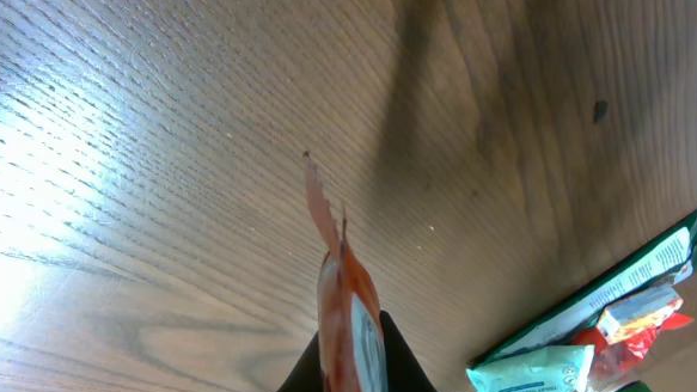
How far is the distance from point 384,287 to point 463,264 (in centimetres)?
6.6

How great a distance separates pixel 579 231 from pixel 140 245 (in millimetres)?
326

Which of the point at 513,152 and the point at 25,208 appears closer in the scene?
the point at 25,208

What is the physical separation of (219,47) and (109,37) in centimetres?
3.7

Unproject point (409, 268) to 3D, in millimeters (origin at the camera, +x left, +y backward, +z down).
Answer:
(-44, -279, 52)

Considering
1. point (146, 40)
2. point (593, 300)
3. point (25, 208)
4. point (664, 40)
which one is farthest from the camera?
point (593, 300)

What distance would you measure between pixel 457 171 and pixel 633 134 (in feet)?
0.452

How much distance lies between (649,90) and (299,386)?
283mm

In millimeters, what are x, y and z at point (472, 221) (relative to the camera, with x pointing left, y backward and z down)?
(-86, -268, 18)

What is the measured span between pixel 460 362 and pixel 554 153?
0.274 m

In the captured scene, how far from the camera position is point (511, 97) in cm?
20.8

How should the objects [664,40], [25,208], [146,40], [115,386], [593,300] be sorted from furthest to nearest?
[593,300] > [115,386] > [664,40] > [25,208] > [146,40]

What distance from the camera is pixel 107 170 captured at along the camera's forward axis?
0.540 ft

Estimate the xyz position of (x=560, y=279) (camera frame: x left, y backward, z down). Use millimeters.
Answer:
(-203, -369, 80)

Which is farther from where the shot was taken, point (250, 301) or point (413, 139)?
point (250, 301)

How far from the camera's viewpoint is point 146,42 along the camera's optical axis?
0.139 m

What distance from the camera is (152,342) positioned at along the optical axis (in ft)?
0.801

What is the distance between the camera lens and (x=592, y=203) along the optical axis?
0.303m

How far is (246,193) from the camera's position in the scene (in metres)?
0.195

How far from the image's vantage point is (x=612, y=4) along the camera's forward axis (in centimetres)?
19.0

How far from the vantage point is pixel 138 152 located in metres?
0.164

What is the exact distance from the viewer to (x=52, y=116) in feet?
0.476
